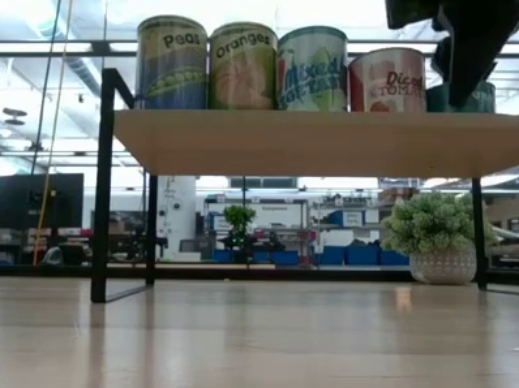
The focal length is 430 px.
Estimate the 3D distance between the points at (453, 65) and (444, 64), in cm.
9.8
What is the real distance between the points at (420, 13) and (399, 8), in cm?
2.8
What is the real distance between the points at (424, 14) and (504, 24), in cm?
10.5
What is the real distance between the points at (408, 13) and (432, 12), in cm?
2.3
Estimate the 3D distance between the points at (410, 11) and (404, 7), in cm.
1.1
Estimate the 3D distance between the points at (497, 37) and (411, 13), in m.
0.105
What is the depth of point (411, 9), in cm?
40.0
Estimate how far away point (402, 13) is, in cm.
40.6
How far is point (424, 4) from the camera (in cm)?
39.3
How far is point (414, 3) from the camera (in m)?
0.389
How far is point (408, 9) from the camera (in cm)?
40.0
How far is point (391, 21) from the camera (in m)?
0.419
